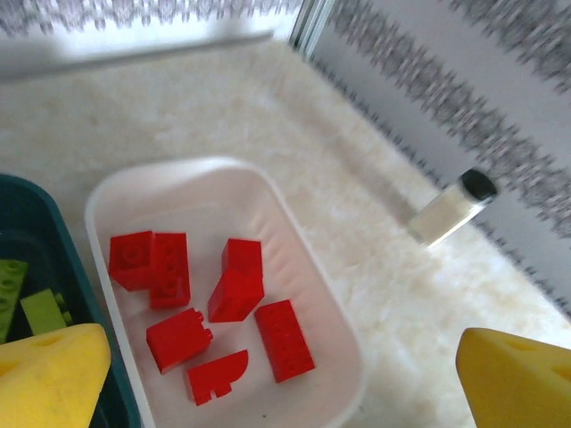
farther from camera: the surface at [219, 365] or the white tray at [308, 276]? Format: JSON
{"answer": "white tray at [308, 276]"}
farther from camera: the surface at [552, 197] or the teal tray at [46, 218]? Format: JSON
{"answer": "surface at [552, 197]"}
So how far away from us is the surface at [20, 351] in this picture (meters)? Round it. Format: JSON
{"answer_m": 0.07}
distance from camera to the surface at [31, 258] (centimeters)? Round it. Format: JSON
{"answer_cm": 29}
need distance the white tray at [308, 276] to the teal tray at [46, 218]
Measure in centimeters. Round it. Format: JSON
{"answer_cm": 21}
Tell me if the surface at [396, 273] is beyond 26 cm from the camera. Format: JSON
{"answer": true}
